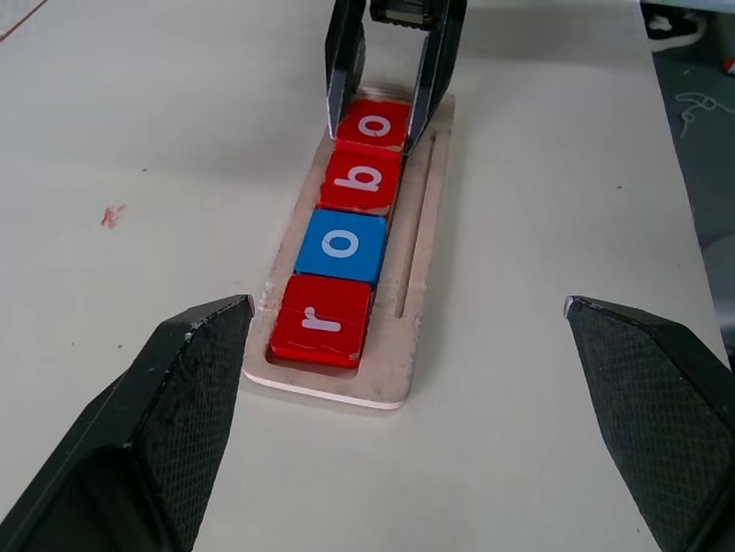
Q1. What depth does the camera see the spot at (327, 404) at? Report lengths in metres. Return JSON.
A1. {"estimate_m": 0.153}

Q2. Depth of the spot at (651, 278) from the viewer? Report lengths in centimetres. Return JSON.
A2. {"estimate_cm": 18.0}

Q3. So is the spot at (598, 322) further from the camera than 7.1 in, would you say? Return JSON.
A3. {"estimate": false}

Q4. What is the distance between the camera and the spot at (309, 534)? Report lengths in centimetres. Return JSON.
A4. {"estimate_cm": 13.2}

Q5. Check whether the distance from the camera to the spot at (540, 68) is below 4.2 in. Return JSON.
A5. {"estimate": false}

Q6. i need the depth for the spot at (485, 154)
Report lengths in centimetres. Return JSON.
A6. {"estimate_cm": 21.8}

